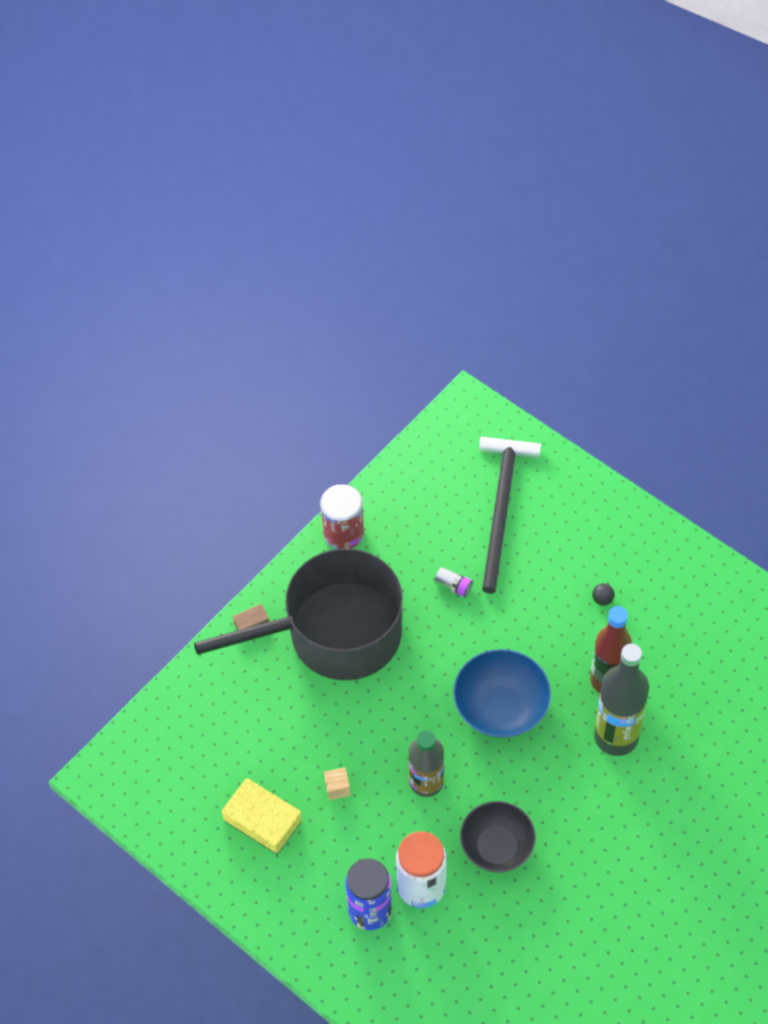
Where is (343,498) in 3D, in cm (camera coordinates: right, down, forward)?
(-7.1, -2.4, 342.6)

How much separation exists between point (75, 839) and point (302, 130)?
6.608 feet

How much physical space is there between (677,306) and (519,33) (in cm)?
99.6

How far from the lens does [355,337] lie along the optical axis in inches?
186.55

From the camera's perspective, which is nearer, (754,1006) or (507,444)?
(754,1006)

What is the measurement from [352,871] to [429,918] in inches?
7.40

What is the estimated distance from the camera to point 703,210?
492.5 centimetres

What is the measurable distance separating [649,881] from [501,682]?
0.425 m

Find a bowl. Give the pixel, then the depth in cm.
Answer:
(502,693), 333.7 cm

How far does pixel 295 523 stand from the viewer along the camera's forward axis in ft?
14.642

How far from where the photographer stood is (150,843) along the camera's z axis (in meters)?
3.211

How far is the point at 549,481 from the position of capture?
3566 mm

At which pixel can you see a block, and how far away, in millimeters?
[337, 783], 3222 millimeters

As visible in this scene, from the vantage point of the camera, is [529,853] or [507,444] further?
[507,444]

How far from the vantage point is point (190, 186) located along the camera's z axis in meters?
5.004

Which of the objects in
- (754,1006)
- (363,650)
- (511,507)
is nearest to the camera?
(754,1006)

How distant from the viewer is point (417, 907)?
313.6 cm

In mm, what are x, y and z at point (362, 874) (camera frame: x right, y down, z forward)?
(-33, 561, 3023)

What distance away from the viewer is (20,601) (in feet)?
14.340
